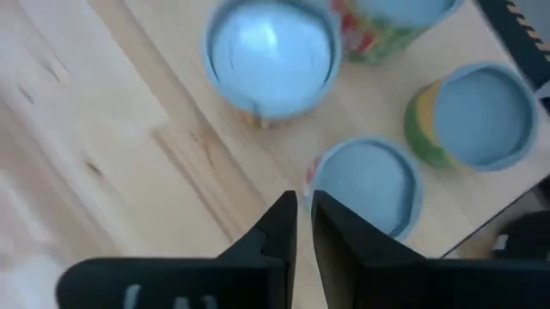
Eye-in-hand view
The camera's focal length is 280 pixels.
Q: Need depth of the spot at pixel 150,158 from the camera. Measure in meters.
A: ~0.228 meters
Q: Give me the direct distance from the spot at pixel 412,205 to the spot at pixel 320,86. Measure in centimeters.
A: ~9.1 centimeters
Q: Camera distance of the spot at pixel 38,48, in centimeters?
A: ~22.0 centimeters
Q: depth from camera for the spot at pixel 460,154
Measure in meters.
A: ~0.162 meters
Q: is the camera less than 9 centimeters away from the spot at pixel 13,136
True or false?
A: False
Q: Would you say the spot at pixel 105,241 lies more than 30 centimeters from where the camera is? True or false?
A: False
